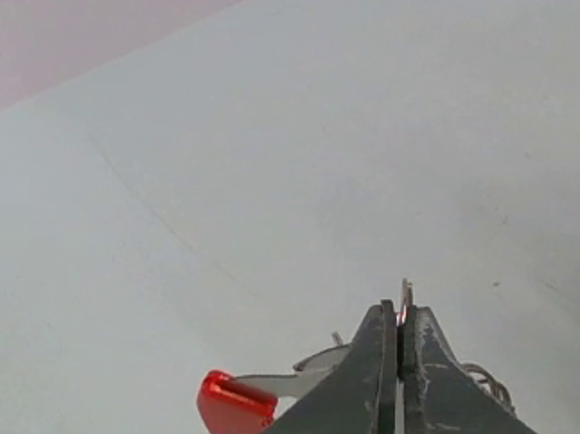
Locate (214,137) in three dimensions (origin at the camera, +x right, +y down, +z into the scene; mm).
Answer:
(-63, -69, 633)

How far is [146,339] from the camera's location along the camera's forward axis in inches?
19.64

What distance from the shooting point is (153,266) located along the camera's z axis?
1.784 feet

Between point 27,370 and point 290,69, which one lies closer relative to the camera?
point 27,370

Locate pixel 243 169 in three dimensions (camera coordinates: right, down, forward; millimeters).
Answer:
(-36, -39, 597)

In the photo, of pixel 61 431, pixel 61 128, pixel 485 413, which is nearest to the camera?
pixel 485 413

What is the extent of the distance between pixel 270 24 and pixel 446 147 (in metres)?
0.264

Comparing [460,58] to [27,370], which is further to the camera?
[460,58]

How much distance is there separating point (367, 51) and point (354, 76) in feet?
0.132

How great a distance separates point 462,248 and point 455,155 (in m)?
0.099

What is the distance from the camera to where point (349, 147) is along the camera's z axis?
0.593 m

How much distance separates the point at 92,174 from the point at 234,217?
0.467 feet

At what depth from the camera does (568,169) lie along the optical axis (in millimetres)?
528

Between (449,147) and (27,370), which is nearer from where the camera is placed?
(27,370)

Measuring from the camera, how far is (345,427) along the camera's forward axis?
0.276 feet

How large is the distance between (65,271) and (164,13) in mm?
315

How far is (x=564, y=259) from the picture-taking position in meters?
0.470

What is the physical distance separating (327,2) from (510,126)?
27.2 centimetres

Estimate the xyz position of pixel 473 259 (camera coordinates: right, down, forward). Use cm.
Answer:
(13.1, 3.0, 48.7)

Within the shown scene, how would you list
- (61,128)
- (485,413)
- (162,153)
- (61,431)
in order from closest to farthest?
(485,413) → (61,431) → (162,153) → (61,128)

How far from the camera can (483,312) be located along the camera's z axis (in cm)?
45.5

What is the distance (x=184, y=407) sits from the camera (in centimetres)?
45.6

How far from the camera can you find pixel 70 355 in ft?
1.644
